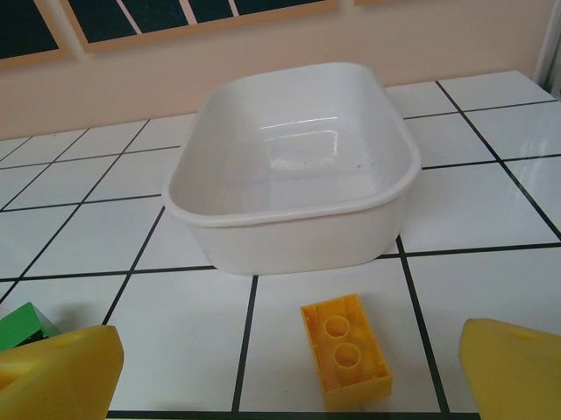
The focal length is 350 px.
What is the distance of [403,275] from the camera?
219 mm

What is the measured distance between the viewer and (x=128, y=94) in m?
0.48

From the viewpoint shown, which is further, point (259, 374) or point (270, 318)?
point (270, 318)

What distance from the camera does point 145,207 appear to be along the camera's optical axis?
327 millimetres

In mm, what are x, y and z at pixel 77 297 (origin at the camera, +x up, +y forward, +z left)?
(-61, 251, 148)

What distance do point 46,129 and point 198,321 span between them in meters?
0.48

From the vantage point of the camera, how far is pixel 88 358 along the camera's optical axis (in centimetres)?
8.0

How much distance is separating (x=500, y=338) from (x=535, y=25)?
1.563 ft

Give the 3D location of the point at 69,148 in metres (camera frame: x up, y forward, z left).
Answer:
(0.090, 0.474, 0.291)

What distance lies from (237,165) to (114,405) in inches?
9.36

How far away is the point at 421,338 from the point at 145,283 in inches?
7.36

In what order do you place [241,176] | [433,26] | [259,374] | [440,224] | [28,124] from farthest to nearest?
[28,124] > [433,26] > [241,176] > [440,224] > [259,374]

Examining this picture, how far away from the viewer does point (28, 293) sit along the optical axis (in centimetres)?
26.4

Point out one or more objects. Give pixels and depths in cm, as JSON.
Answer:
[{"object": "yellow lego", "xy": [346, 351], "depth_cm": 16.7}, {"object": "green lego", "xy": [22, 324], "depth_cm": 19.9}, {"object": "white tub", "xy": [294, 166], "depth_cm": 34.0}]

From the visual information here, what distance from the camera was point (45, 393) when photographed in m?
0.07

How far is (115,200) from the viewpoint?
1.135ft

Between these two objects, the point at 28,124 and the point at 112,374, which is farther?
the point at 28,124

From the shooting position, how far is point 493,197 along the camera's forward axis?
26.0 centimetres
